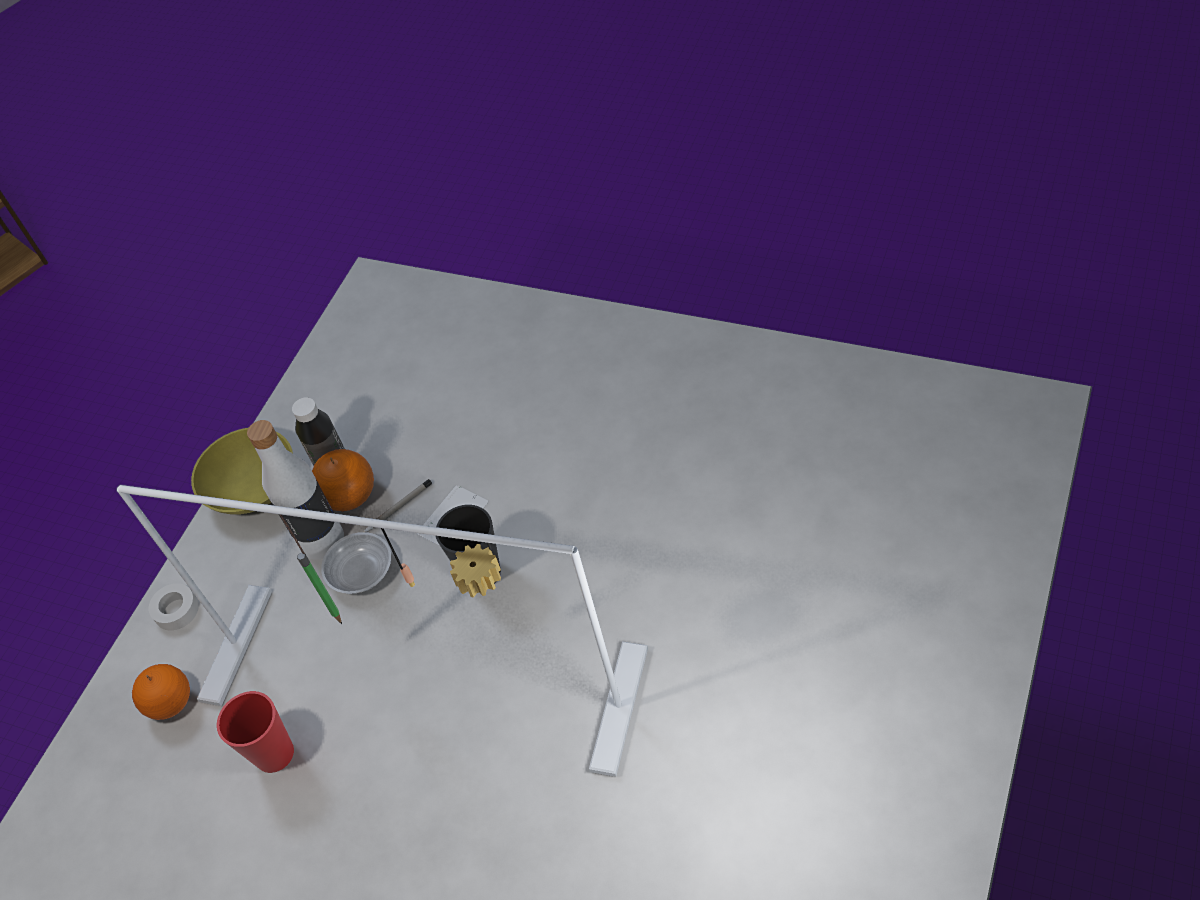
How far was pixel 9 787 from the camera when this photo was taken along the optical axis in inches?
95.07

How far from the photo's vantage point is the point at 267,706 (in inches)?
58.56

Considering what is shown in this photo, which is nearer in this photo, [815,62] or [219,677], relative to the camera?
[219,677]

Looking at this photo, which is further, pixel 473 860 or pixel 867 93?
pixel 867 93

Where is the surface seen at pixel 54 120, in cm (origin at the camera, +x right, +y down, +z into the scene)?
(-149.8, -90.5, 364.2)

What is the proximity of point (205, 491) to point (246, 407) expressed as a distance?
46.60 inches

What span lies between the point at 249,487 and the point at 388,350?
0.281m

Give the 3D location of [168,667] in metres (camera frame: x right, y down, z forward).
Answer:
(-0.508, 0.256, 1.560)

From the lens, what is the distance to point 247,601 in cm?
164.9

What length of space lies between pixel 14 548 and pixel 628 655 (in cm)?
174.7

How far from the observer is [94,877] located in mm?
1470

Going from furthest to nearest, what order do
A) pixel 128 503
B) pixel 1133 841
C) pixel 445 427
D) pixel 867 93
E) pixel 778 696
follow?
1. pixel 867 93
2. pixel 1133 841
3. pixel 445 427
4. pixel 778 696
5. pixel 128 503

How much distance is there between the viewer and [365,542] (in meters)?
1.677

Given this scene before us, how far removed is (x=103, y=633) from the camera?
2.590 m

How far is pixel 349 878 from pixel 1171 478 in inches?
68.16

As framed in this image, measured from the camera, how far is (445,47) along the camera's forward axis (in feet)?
11.771

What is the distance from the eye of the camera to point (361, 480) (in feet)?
5.526
